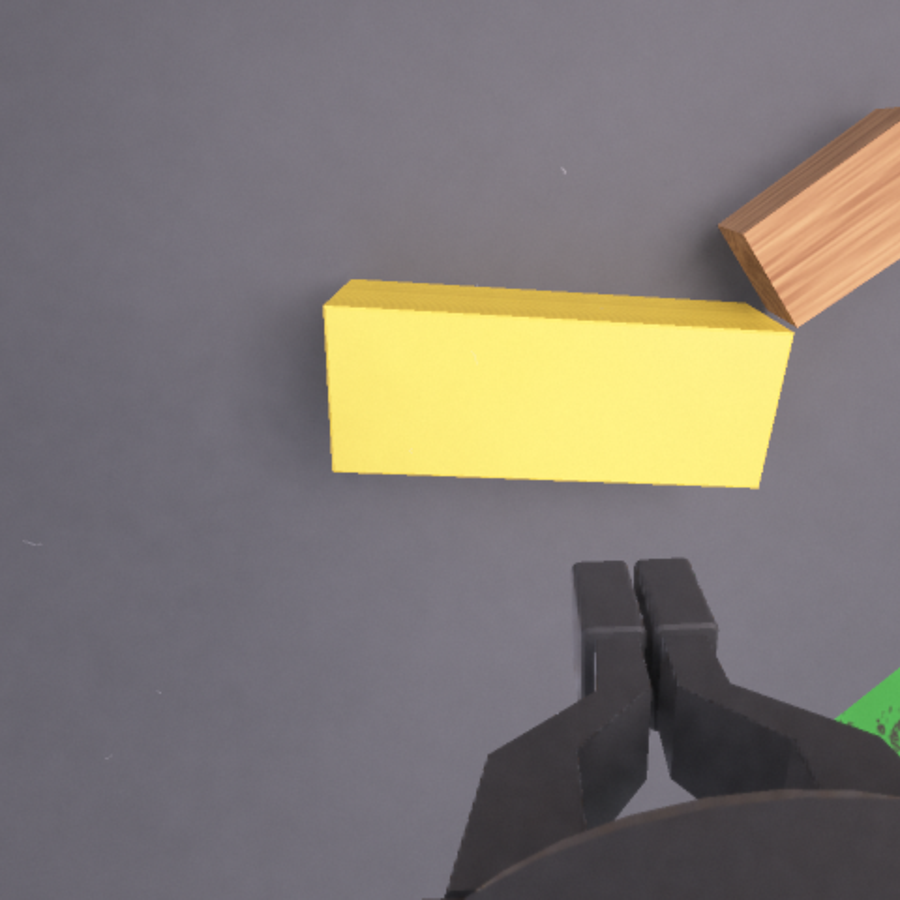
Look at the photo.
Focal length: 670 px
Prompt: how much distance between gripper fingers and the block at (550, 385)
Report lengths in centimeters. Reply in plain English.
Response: Straight-line range from the fingertips to the block at (550, 385): 11.9 centimeters.

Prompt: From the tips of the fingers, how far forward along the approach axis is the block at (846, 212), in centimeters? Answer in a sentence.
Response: Looking down the gripper's axis, the fingertips are behind the block at (846, 212) by 14.0 centimeters.

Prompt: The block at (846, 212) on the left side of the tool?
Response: No

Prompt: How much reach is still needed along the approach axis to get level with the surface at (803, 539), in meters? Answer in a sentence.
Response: The gripper's remaining advance to be level with the surface at (803, 539) is 0.169 meters.

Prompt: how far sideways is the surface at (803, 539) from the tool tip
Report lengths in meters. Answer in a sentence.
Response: For the fingers to line up with the surface at (803, 539), the hand should shift 0.111 meters right.

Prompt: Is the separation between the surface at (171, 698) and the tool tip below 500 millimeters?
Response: Yes

